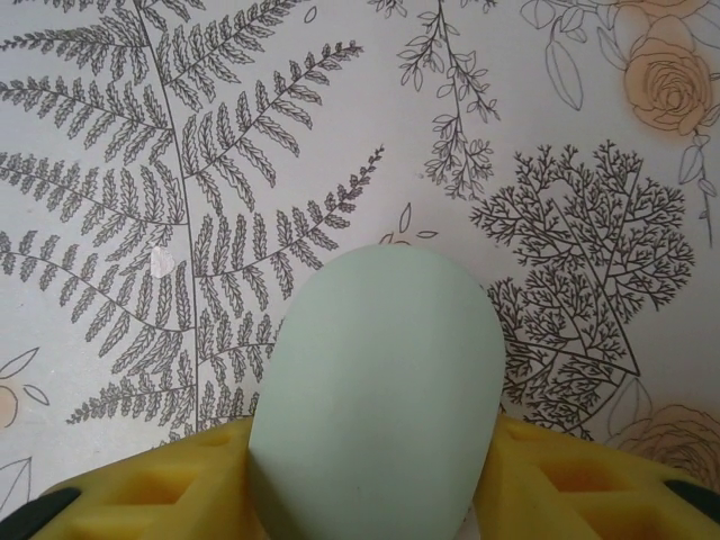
1. Does the spot at pixel <503, 44> lie beyond 0.06 meters of the camera?
yes
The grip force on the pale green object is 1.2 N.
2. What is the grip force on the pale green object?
The grip force on the pale green object is 1.2 N.
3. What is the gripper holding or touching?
A smooth, pale green rounded object
4. Could you check which is nearer to the camera, the spot at pixel <552, 152> or the spot at pixel <423, 275>?
the spot at pixel <423, 275>
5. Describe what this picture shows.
A smooth, pale green rounded object sits between two yellow gripper fingers, above a white surface printed with ferns, leafy sprigs and peach-coloured flowers.
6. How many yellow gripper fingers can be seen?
Two yellow gripper fingers can be seen.
